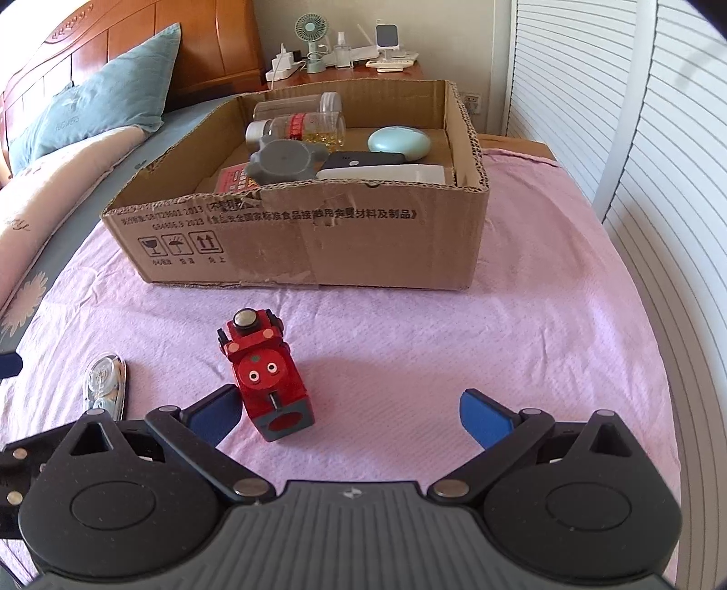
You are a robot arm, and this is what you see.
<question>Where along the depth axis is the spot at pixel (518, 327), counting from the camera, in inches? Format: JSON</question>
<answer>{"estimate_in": 7.3}</answer>
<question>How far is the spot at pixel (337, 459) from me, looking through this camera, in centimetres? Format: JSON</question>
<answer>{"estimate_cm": 15.3}</answer>
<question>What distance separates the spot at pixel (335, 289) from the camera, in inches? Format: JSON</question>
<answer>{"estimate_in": 8.7}</answer>
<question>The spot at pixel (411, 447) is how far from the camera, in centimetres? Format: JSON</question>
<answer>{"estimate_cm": 15.3}</answer>
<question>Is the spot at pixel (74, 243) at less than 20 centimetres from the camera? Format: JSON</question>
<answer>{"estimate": false}</answer>
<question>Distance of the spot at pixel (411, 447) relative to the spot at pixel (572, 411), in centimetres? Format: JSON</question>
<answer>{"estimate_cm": 9.1}</answer>
